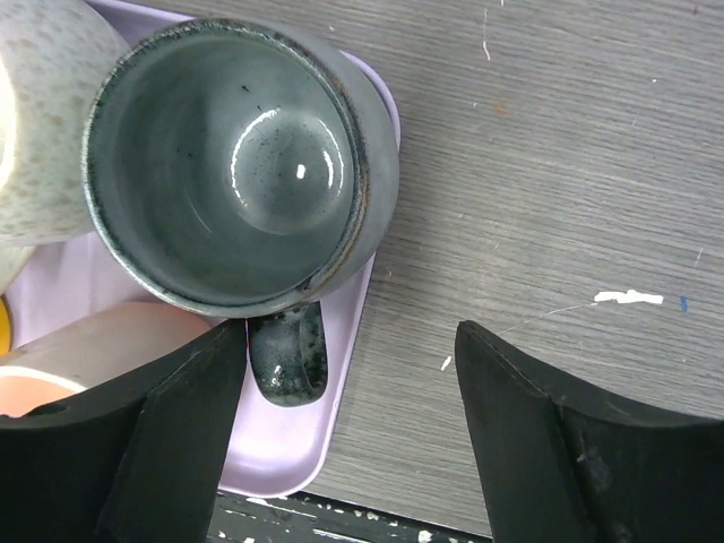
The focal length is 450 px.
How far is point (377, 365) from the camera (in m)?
0.23
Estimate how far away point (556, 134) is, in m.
0.19
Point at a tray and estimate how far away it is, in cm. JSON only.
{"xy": [71, 279], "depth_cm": 22.2}
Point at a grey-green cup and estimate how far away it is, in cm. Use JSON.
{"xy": [242, 166], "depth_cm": 17.4}
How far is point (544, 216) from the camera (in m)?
0.20
